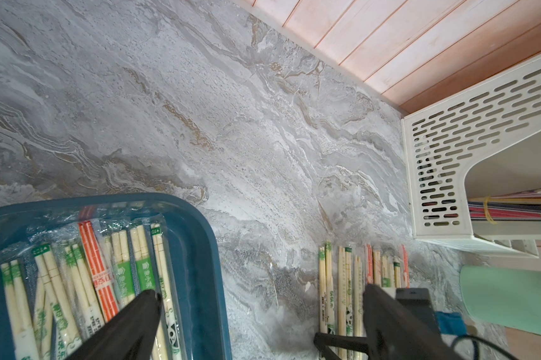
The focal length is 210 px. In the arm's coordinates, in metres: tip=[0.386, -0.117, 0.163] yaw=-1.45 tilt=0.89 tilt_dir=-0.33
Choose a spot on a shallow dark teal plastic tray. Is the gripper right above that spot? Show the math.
Shallow dark teal plastic tray: at (199, 263)
Where the gripper would land: (195, 269)
Error right in the image ≈ 0.003 m
Error up in the image ≈ 0.005 m
Image right, in the arm's axes = (cos(yaw), sin(yaw)) = (cos(-1.45), sin(-1.45)) = (0.121, -0.993)
Image up, in the arm's axes = (-sin(yaw), cos(yaw)) = (0.993, 0.121)
Move = error right × image right + error up × image up = 0.003 × (0.121, -0.993) + 0.005 × (0.993, 0.121) = (0.005, -0.002) m
Goal = tip + move = (0.386, -0.117) + (0.005, -0.002) = (0.391, -0.119) m
Distance to move = √(0.005² + (-0.002)²) = 0.005 m
Lined up (within 0.02 m)? 0.005 < 0.02, so yes
